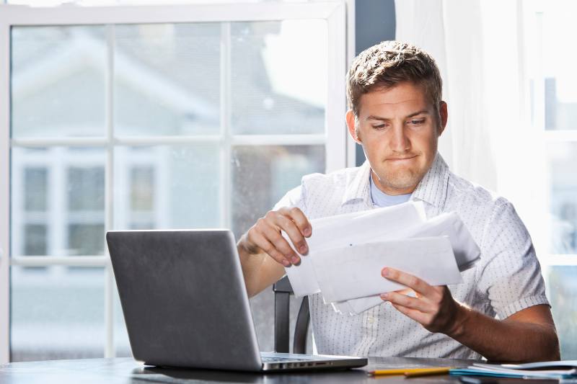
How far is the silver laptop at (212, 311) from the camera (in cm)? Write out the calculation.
Opposite edges: (135, 359), (366, 359)
Real size across the line of sight ≈ 31.6 cm
Apparent size = 366 − 135 = 231 px
Focal length ≈ 1410 px
Depth = focal length × real size ÷ apparent size = 1410 × 31.6 ÷ 231 = 192.9 cm
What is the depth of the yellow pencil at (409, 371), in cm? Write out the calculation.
Opposite edges: (368, 374), (449, 370)
Real size across the line of sight ≈ 11.0 cm
Apparent size = √((449 − 368)² + (374 − 370)²) = 81 px
Depth = focal length × real size ÷ apparent size = 1410 × 11.0 ÷ 81 = 191.5 cm
